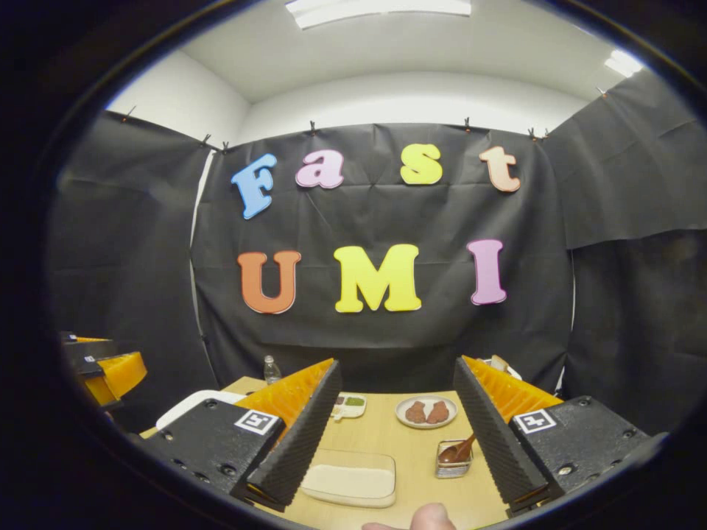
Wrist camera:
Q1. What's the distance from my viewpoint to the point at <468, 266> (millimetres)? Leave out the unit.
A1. 937

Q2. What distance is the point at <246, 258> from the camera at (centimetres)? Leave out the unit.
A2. 106

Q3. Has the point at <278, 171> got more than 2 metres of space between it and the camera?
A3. nope

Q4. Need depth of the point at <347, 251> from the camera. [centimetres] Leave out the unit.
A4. 104

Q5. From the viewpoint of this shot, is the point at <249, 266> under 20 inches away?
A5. nope

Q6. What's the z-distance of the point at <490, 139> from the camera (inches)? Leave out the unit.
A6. 40

